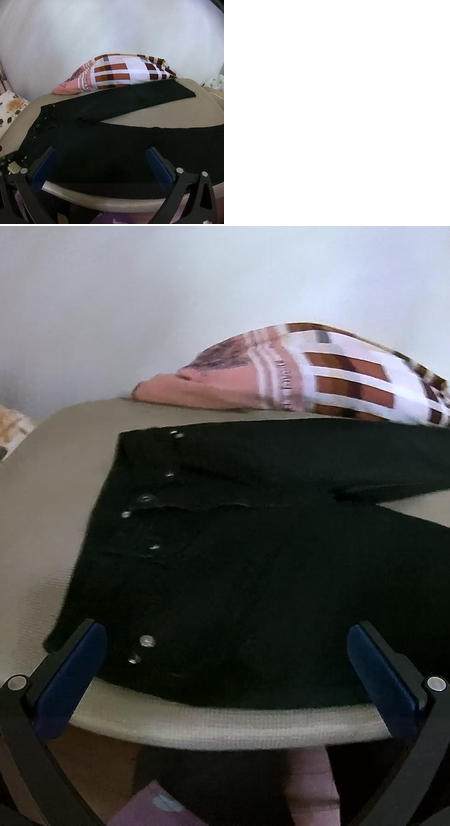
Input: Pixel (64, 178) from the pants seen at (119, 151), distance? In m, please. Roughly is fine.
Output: About 0.15 meters
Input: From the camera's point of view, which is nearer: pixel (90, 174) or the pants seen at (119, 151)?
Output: Pixel (90, 174)
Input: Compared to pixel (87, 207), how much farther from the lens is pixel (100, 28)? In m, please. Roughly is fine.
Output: About 0.35 meters
